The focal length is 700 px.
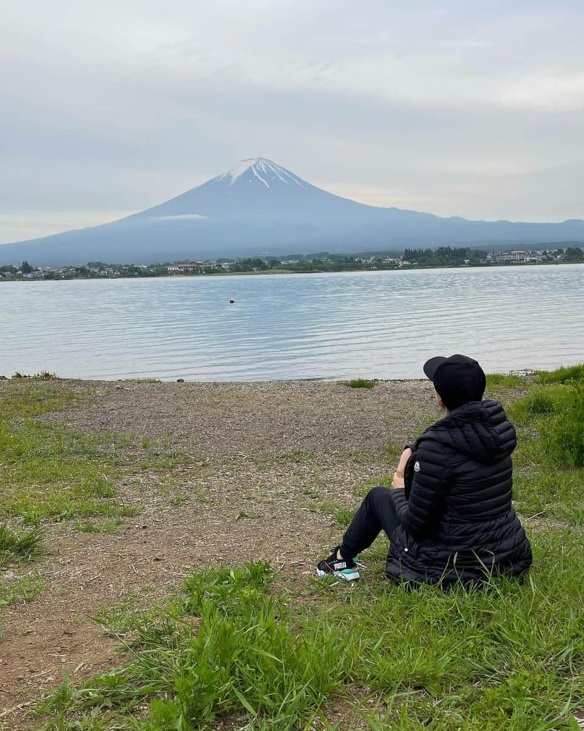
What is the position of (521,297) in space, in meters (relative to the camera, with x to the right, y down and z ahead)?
(19.70, -5.82, 59.93)

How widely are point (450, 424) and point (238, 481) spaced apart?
431 cm

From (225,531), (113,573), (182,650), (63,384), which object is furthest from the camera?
(63,384)

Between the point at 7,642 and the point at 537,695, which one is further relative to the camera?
the point at 7,642

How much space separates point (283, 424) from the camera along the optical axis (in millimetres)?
10822

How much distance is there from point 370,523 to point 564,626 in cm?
142

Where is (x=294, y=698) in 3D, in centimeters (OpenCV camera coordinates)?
(1, 132, 279)

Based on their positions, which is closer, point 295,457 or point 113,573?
point 113,573

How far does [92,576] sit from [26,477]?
3.34 m

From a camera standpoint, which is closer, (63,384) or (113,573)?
(113,573)

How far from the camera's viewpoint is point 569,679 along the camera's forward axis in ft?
9.69

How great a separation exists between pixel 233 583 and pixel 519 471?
4.26 m

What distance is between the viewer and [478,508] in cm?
374

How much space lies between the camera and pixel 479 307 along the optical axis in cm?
4915

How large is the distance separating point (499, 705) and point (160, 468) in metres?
5.94

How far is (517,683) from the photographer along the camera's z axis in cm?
289

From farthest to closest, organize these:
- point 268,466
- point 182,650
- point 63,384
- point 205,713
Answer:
point 63,384
point 268,466
point 182,650
point 205,713

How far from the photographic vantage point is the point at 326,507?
643 centimetres

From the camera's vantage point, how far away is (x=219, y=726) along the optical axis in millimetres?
2768

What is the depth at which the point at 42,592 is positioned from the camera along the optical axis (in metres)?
4.40

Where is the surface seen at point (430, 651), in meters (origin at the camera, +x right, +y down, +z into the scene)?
(0.63, 1.30, 3.18)

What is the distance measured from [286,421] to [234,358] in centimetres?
1563

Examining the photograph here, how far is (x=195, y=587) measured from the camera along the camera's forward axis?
13.1 feet
